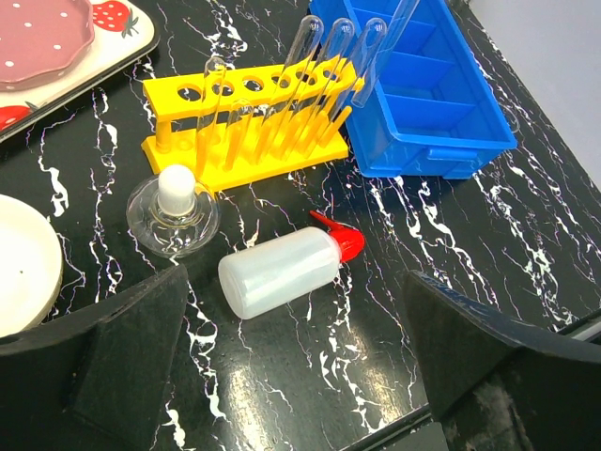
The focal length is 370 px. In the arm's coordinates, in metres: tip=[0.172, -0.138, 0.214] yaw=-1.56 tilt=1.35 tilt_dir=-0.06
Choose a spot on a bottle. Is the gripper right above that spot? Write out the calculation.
Bottle: pixel (264, 276)
Spot straight below the gripper: (222, 352)
Gap right in the picture ≈ 0.021 m
Gap up in the picture ≈ 0.056 m
Picture right, in the arm's axes = (cos(yaw), sin(yaw)) = (cos(-1.56), sin(-1.56)) = (0.011, -1.000)
Picture up, in the arm's axes = (-sin(yaw), cos(yaw)) = (1.000, 0.011)
Move = gap right * picture right + gap up * picture up = 0.021 * (0.011, -1.000) + 0.056 * (1.000, 0.011) = (0.056, -0.020) m
Target = tip + move = (0.172, -0.138) + (0.056, -0.020) = (0.228, -0.158) m
Distance to move = sqrt(0.056^2 + (-0.020)^2) = 0.059 m
Lined up (within 0.02 m)? 0.059 >= 0.02, so no
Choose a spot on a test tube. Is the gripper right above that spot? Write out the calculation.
Test tube: pixel (208, 129)
Spot straight below the gripper: (222, 352)
Gap right in the picture ≈ -0.045 m
Gap up in the picture ≈ 0.174 m
Picture right, in the arm's axes = (cos(yaw), sin(yaw)) = (cos(-1.56), sin(-1.56)) = (0.011, -1.000)
Picture up, in the arm's axes = (-sin(yaw), cos(yaw)) = (1.000, 0.011)
Move = gap right * picture right + gap up * picture up = -0.045 * (0.011, -1.000) + 0.174 * (1.000, 0.011) = (0.174, 0.047) m
Target = tip + move = (0.172, -0.138) + (0.174, 0.047) = (0.346, -0.091) m
Distance to move = sqrt(0.174^2 + 0.047^2) = 0.180 m
Lined up (within 0.02 m)? 0.180 >= 0.02, so no
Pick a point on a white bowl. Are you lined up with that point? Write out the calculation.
White bowl: pixel (30, 246)
Spot straight below the gripper: (222, 352)
Gap right in the picture ≈ -0.160 m
Gap up in the picture ≈ 0.063 m
Picture right, in the arm's axes = (cos(yaw), sin(yaw)) = (cos(-1.56), sin(-1.56)) = (0.011, -1.000)
Picture up, in the arm's axes = (-sin(yaw), cos(yaw)) = (1.000, 0.011)
Move = gap right * picture right + gap up * picture up = -0.160 * (0.011, -1.000) + 0.063 * (1.000, 0.011) = (0.061, 0.161) m
Target = tip + move = (0.172, -0.138) + (0.061, 0.161) = (0.233, 0.023) m
Distance to move = sqrt(0.061^2 + 0.161^2) = 0.172 m
Lined up (within 0.02 m)? 0.172 >= 0.02, so no
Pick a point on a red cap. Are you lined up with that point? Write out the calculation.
Red cap: pixel (349, 239)
Spot straight below the gripper: (222, 352)
Gap right in the picture ≈ 0.109 m
Gap up in the picture ≈ 0.112 m
Picture right, in the arm's axes = (cos(yaw), sin(yaw)) = (cos(-1.56), sin(-1.56)) = (0.011, -1.000)
Picture up, in the arm's axes = (-sin(yaw), cos(yaw)) = (1.000, 0.011)
Move = gap right * picture right + gap up * picture up = 0.109 * (0.011, -1.000) + 0.112 * (1.000, 0.011) = (0.113, -0.108) m
Target = tip + move = (0.172, -0.138) + (0.113, -0.108) = (0.285, -0.246) m
Distance to move = sqrt(0.113^2 + (-0.108)^2) = 0.156 m
Lined up (within 0.02 m)? 0.156 >= 0.02, so no
